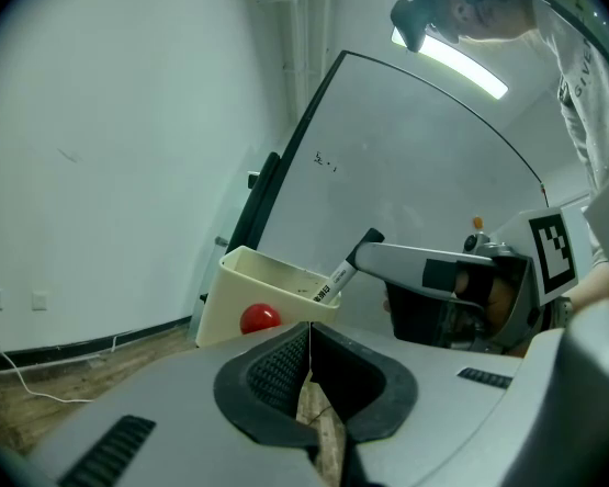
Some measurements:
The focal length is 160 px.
depth from camera for the cream pen box near (251, 293)
Report lengths in cm. Roughly is fine.
about 13 cm
Please give distance of the marker near (348, 269) from the cream pen box near (251, 293). Report lengths in cm. Roughly is fine.
about 9 cm
Which is farther out, point (338, 178) or the marker near (348, 269)?
point (338, 178)
For point (178, 187) and point (437, 144), which is farther from the camera?
point (178, 187)
Depth estimate for point (184, 177), please. Report lengths in cm. Roughly is fine.
about 107 cm
